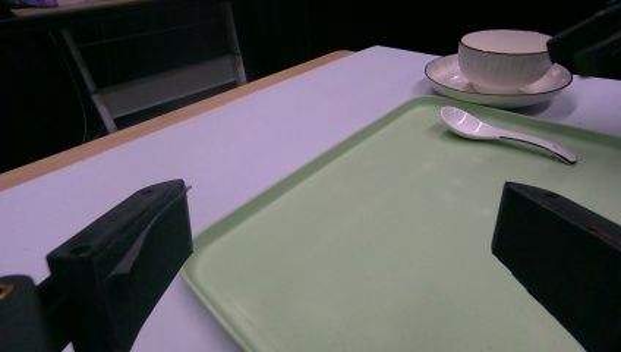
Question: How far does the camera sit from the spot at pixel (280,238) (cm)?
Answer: 27.5

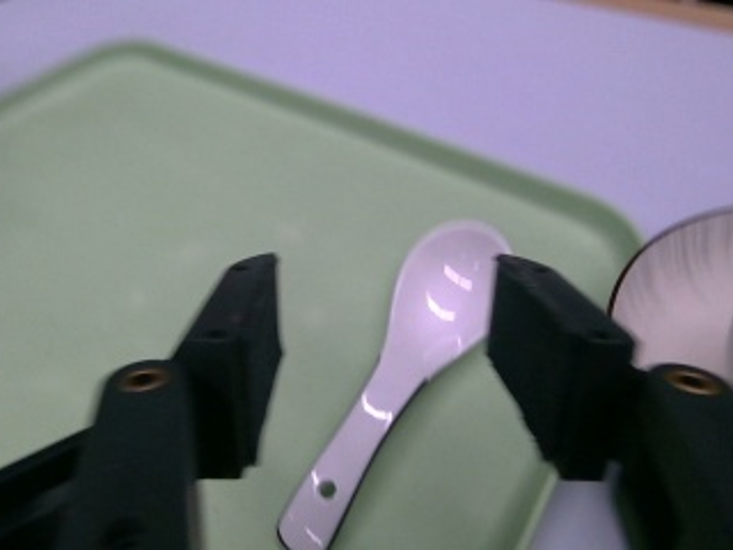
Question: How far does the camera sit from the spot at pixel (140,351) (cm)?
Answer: 26.4

